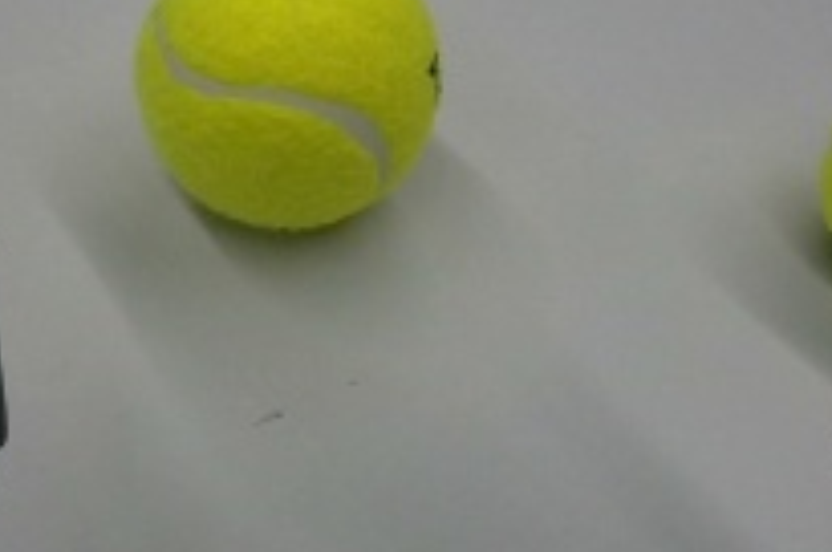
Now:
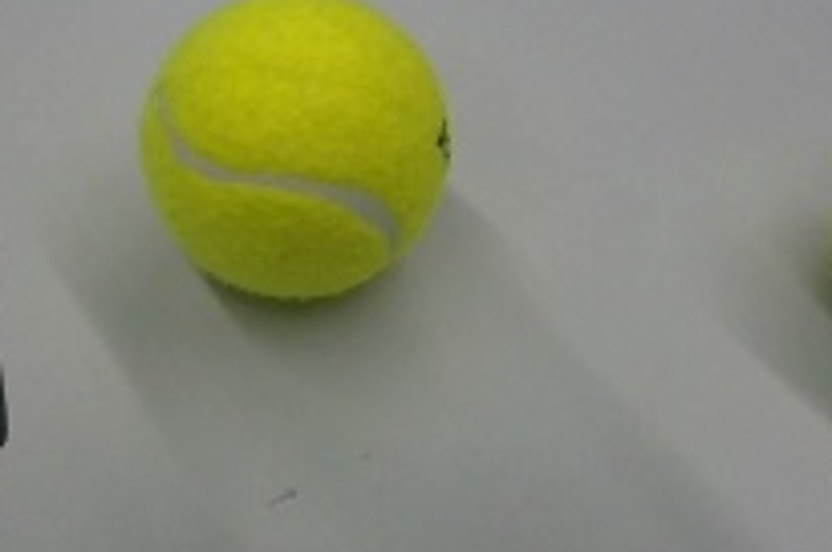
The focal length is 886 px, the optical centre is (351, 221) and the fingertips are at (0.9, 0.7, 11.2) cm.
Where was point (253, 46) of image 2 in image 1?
out of view
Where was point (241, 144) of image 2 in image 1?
[235, 56]
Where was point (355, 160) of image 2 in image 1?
[347, 77]
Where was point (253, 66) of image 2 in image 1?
out of view
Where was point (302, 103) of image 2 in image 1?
[296, 19]
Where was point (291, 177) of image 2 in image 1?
[283, 90]
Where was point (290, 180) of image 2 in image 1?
[282, 94]
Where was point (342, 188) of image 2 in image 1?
[334, 105]
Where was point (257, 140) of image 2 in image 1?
[251, 53]
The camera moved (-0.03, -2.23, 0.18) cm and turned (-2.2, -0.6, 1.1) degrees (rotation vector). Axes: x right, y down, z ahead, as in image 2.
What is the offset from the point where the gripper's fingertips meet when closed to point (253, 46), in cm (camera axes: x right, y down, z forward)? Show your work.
Match in image 1: out of view, so can't triangulate
Estimated depth ≈ 16.6 cm
Right of the camera = (x - centre x) × depth / focal length = (253 - 351) × 16.6 / 886 = -1.8 cm
Down from the camera = (y - centre y) × depth / focal length = (46 - 221) × 16.6 / 886 = -3.3 cm
From the fingertips = (right, down, depth) - fingertips = (-1.8, -3.3, 16.6) - (0.9, 0.7, 11.2) = (-2.7, -4.0, 5.4) cm
Between the fingers? no
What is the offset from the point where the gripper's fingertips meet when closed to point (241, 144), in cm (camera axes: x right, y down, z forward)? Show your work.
Match in image 1: (235, 56)
Lens distortion: small
Without the rotation = (235, 56) rotated by (2.2, 0.6, -1.1) degrees = (240, 23)
Parallax in y = 23 - 144 = -121 px
Pixels from centre = 23 - 221 = -198 px
Depth = (focal length × move down - pixels from centre × move ahead) / parallax = (886 × (-2.23) - (-198) × 0.18) / (-121) = (-1975.78 - (-35.64)) / (-121) = -1940.14 / (-121) = 16.0 cm
Right of the camera = (x - centre x) × depth / focal length = (241 - 351) × 16.0 / 886 = -2.0 cm
Down from the camera = (y - centre y) × depth / focal length = (144 - 221) × 16.0 / 886 = -1.4 cm
From the fingertips = (right, down, depth) - fingertips = (-2.0, -1.4, 16.0) - (0.9, 0.7, 11.2) = (-2.9, -2.1, 4.8) cm
Between the fingers? no
